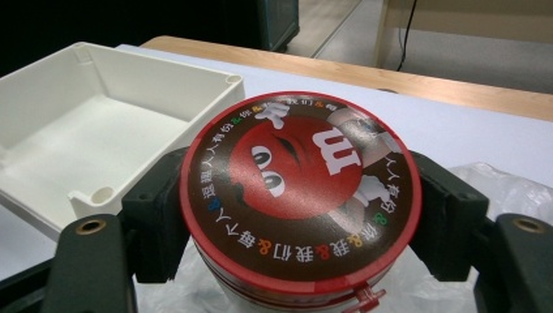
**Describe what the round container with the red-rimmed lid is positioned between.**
It is between the two black fingers of the gripper.

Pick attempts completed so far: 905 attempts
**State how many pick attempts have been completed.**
905 attempts have been completed.

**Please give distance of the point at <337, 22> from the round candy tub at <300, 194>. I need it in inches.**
99.7in

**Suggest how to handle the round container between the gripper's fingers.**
Grip it gently around the sides and keep it upright so the lid stays closed.

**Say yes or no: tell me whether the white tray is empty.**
Yes, the white tray is empty.

